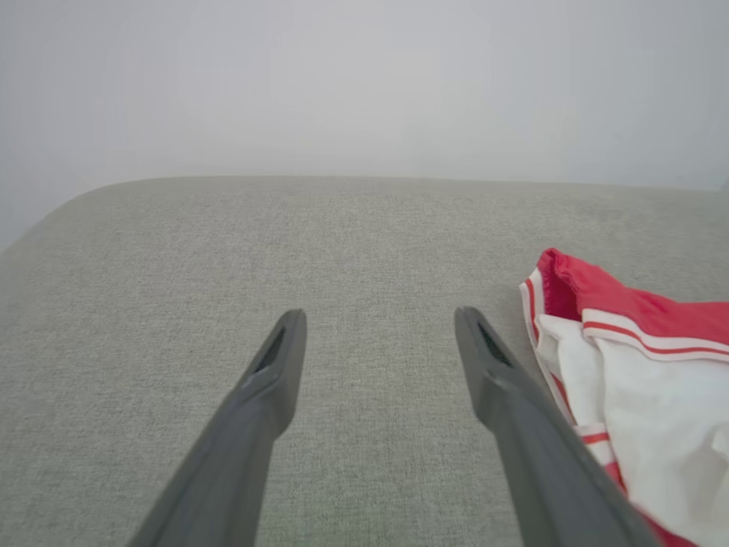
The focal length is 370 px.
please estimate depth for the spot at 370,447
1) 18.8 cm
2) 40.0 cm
1

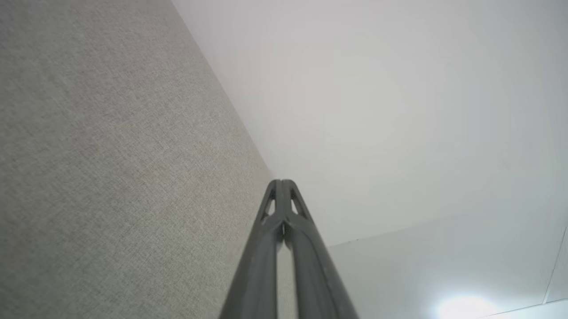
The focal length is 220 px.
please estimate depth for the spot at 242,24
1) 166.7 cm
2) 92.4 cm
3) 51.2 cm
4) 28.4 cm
3

